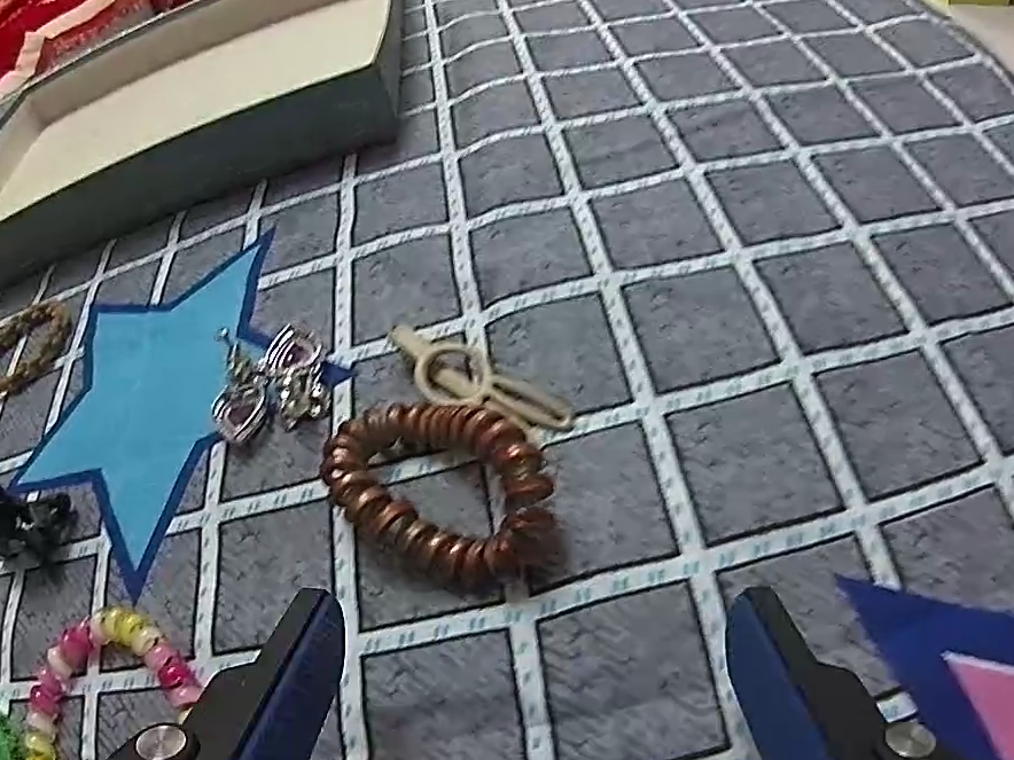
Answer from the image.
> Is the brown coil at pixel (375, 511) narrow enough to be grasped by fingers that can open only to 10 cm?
yes
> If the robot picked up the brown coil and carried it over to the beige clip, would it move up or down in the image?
up
